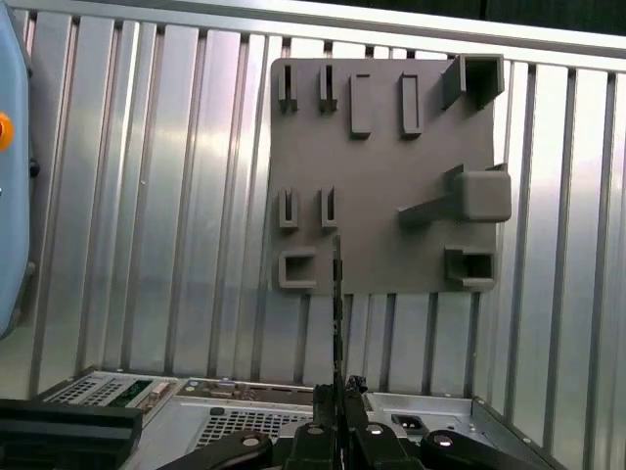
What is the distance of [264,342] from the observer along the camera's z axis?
0.355m

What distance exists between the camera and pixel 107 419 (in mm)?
217

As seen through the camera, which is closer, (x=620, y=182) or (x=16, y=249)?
(x=16, y=249)

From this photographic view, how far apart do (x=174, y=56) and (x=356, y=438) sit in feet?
1.197

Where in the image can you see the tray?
(391, 187)

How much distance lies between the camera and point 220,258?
35.6 centimetres

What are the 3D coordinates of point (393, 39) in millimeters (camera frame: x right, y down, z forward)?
(78, -191, 367)

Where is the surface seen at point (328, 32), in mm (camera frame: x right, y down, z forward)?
(16, -197, 365)

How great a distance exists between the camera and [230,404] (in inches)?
11.54

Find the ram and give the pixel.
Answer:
(337, 305)

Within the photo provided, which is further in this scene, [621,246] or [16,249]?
[621,246]

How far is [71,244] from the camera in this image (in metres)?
0.350

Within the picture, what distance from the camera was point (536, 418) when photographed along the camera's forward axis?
35.9 centimetres

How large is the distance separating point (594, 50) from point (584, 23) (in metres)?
1.197

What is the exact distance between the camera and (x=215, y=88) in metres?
0.360

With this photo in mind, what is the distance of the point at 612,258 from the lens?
366 millimetres

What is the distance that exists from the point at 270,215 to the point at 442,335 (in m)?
0.194

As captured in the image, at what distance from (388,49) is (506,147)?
0.146 m

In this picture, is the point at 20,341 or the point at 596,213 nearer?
the point at 20,341
